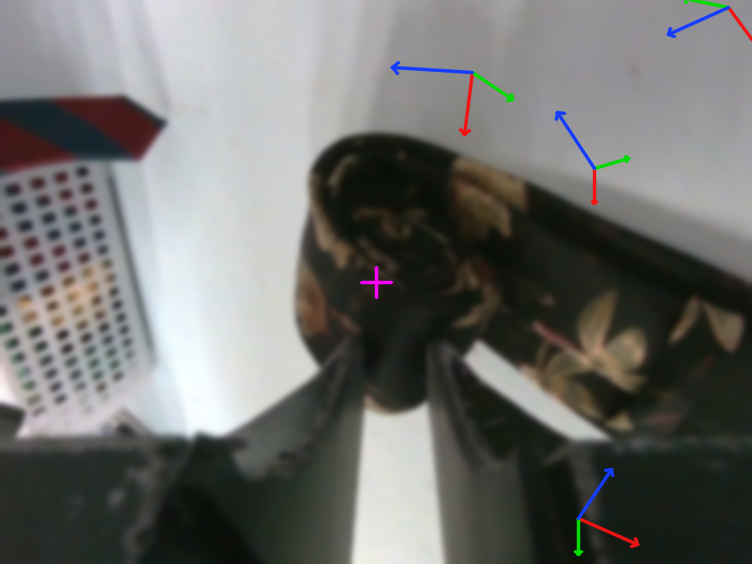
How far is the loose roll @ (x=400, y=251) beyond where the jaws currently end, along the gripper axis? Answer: 2.0 cm
